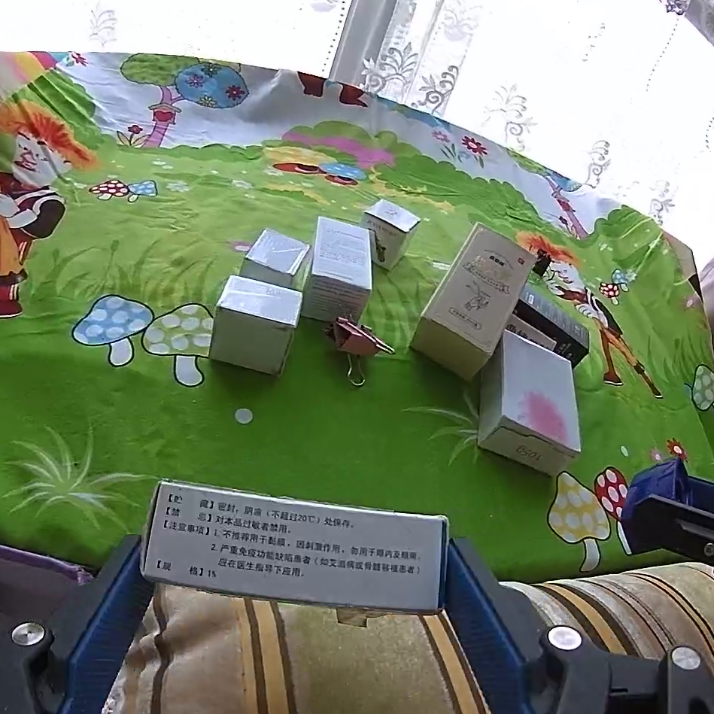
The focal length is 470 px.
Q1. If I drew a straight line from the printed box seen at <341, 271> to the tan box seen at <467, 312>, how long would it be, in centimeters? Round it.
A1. 9 centimeters

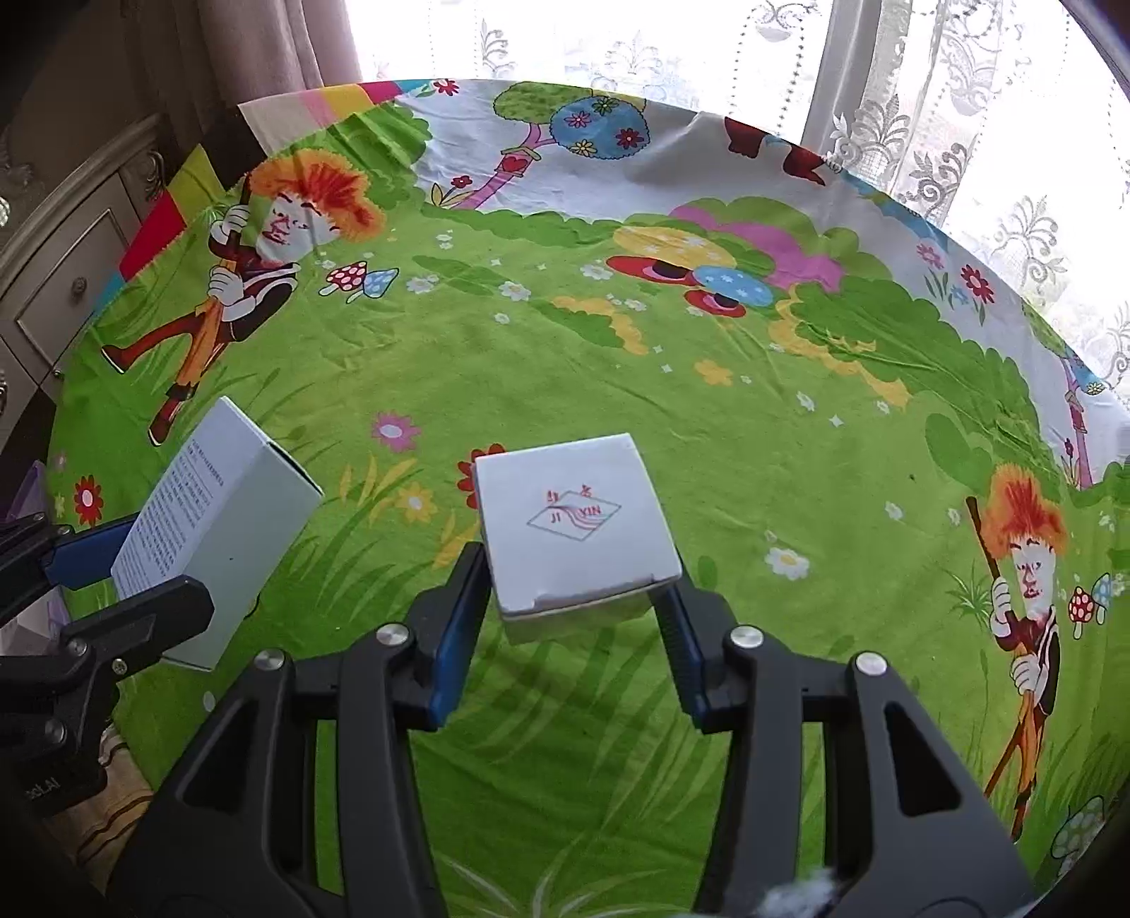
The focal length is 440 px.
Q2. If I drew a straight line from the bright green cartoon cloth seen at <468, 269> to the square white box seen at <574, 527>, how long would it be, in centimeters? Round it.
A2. 22 centimeters

